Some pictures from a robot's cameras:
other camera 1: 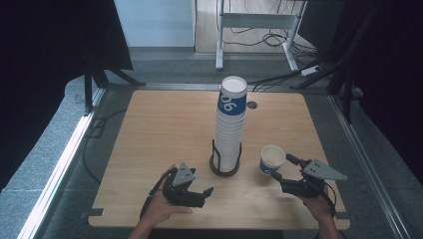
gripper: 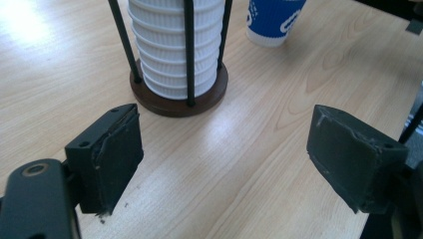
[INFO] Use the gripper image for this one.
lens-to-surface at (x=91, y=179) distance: 2.7 inches.
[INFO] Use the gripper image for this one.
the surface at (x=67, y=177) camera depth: 2.6 inches.
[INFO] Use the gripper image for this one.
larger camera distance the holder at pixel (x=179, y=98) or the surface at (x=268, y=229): The holder at pixel (x=179, y=98).
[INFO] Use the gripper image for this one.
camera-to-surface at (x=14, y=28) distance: 11.2 inches.
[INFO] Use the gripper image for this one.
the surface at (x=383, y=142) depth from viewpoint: 2.7 inches.
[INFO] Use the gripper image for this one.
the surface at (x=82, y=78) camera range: 9.5 inches.
